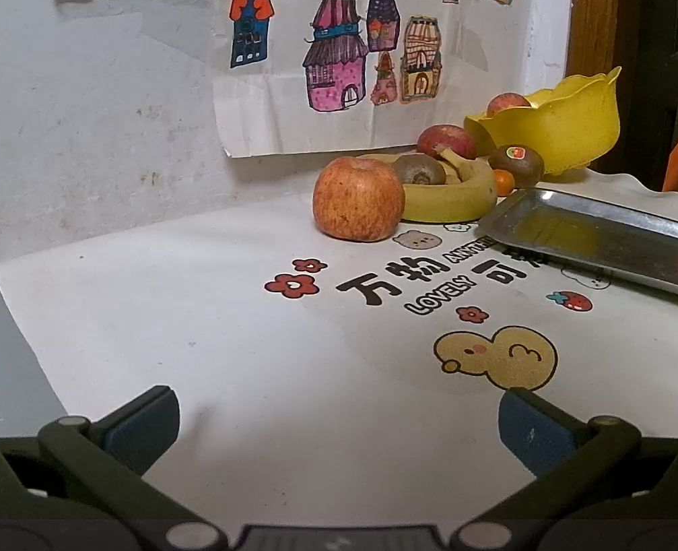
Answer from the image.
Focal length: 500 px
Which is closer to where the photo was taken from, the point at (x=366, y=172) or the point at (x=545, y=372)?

Looks like the point at (x=545, y=372).

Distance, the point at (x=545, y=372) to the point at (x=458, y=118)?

Roughly 0.472 m.

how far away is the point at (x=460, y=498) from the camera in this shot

I'd estimate 0.164 m.

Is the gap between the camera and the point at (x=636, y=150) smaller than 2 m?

Yes

